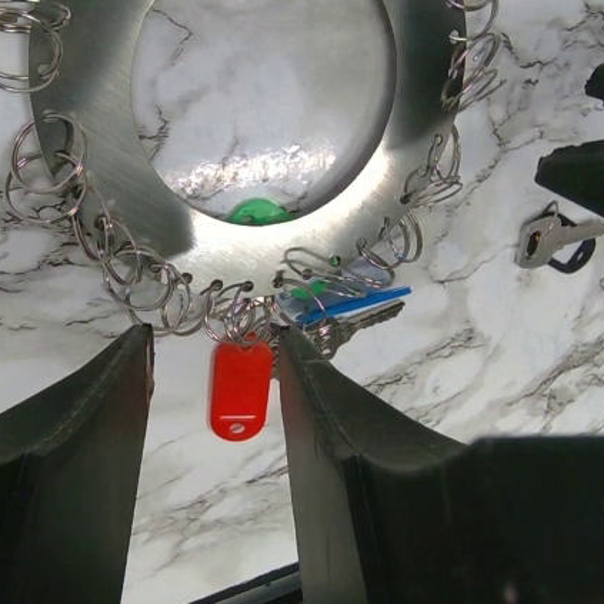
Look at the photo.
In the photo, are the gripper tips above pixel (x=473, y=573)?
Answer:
Yes.
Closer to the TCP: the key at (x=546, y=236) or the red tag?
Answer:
The red tag.
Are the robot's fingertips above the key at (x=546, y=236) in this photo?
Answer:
No.
